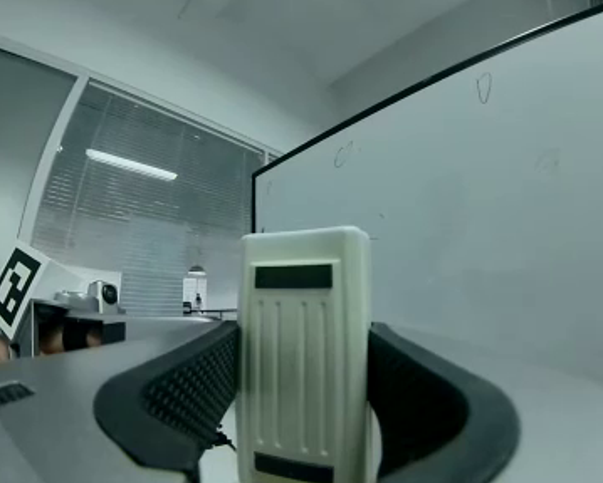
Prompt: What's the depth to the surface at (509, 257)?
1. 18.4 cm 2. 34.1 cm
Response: 2. 34.1 cm

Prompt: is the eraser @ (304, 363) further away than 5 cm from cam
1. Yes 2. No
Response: 1. Yes

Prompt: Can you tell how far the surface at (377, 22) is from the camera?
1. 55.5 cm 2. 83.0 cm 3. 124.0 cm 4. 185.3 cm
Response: 4. 185.3 cm

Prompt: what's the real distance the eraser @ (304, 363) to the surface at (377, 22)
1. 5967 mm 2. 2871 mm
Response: 2. 2871 mm

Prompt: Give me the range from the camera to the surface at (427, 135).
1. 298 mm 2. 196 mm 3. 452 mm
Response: 3. 452 mm

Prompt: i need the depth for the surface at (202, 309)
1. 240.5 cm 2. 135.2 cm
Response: 2. 135.2 cm

